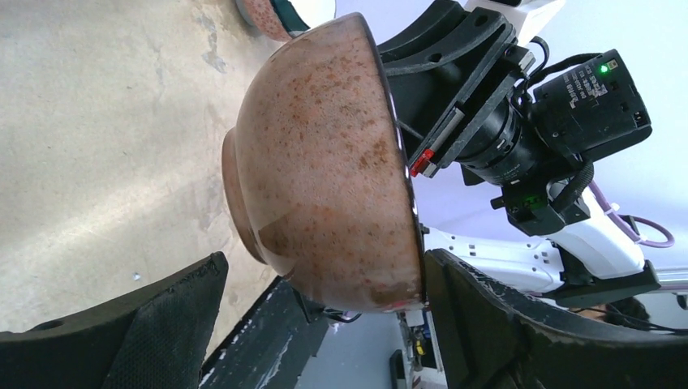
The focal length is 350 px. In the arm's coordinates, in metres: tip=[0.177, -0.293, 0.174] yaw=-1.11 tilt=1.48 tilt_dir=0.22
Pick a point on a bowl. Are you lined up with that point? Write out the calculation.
Bowl: pixel (319, 190)
Where the gripper would land if lowered vertically: (67, 289)
Error right in the picture ≈ -0.046 m (measured parallel to the ground, though from here the point appears right of the landing spot)
Error up in the picture ≈ 0.005 m
Picture right, in the arm's axes = (cos(yaw), sin(yaw)) = (cos(-1.11), sin(-1.11)) = (0.445, -0.896)
Picture up, in the arm's axes = (-sin(yaw), cos(yaw)) = (0.896, 0.445)
Move = error right · picture right + error up · picture up = -0.046 · (0.445, -0.896) + 0.005 · (0.896, 0.445) = (-0.016, 0.043) m
Goal = tip + move = (0.177, -0.293) + (-0.016, 0.043) = (0.161, -0.250) m
Distance to move = √((-0.016)² + 0.043²) = 0.046 m
Lined up (within 0.02 m)? 0.046 ≥ 0.02, so no
